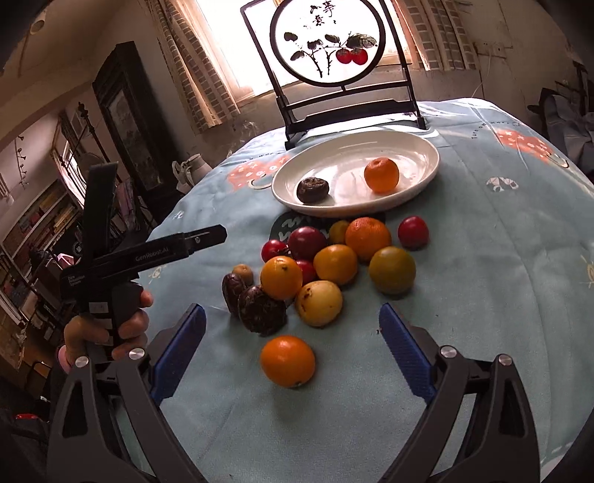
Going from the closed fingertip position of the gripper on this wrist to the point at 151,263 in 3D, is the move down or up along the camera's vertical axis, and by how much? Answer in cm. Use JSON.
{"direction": "up", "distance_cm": 2.1}

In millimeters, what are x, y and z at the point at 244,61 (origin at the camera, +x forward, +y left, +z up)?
(1011, 292, 1069)

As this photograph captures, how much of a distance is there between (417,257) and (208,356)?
220mm

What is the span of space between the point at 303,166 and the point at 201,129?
3.520 feet

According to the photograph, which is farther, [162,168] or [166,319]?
[162,168]

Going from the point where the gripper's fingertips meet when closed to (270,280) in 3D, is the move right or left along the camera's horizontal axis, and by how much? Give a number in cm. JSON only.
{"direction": "left", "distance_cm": 2.0}

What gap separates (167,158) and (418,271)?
173.1cm

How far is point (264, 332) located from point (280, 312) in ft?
0.073

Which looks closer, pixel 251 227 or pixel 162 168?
pixel 251 227

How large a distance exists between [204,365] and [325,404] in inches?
4.78

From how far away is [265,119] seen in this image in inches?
47.21

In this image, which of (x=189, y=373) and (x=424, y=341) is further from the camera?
(x=189, y=373)

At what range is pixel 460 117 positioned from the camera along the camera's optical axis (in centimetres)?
37.9

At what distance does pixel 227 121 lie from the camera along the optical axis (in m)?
1.268

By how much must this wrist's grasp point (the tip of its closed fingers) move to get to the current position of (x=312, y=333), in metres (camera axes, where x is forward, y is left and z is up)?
(0.048, -0.014, -0.039)

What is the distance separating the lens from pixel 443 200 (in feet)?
0.736

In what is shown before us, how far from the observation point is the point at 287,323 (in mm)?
193

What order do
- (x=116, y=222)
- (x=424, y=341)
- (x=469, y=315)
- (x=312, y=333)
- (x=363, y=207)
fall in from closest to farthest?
(x=424, y=341) → (x=469, y=315) → (x=312, y=333) → (x=363, y=207) → (x=116, y=222)

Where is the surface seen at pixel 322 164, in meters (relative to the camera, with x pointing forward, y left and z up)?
(0.398, -0.052, 0.142)

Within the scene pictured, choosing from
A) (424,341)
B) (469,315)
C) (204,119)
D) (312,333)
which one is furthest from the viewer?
(204,119)

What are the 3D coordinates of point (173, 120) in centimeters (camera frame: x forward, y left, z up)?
(133.6, 88.5, 89.2)

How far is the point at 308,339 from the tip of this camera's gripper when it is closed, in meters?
0.063

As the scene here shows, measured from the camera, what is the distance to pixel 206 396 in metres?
0.155

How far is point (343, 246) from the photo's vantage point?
0.647 feet

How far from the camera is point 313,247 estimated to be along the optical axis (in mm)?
222

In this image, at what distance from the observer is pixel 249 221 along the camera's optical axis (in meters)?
0.344

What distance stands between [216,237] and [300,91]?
3.819 ft
